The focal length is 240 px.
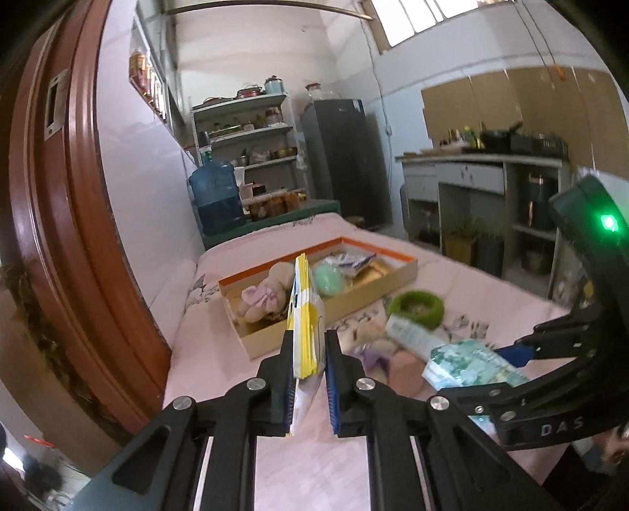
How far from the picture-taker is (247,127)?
2.163 m

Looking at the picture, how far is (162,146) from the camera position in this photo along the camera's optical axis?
621 millimetres

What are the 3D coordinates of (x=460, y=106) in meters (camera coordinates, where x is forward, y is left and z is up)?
(1.248, -1.135, 1.287)

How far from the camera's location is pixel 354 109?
79.97 inches

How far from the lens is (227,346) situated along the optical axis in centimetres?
31.0

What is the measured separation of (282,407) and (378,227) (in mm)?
2698

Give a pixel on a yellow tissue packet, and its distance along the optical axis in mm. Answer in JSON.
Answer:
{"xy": [305, 315], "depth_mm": 104}

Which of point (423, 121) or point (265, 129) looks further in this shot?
point (265, 129)

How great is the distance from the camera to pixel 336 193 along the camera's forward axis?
229.8 centimetres

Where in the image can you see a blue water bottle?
(216, 197)

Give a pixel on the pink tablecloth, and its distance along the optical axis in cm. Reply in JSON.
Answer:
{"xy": [220, 354], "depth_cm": 29.7}

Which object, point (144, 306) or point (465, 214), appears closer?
point (144, 306)

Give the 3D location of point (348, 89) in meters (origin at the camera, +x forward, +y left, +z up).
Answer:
(2.301, -0.453, 2.276)

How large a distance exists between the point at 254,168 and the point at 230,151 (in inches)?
13.94

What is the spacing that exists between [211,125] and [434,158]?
220.0 cm

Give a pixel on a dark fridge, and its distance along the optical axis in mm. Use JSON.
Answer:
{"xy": [346, 157], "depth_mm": 2225}

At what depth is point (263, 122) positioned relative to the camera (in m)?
2.259

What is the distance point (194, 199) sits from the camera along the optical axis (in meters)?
1.151

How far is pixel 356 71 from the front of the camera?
80.13 inches

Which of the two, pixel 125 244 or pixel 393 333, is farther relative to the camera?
pixel 125 244

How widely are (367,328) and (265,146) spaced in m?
2.591
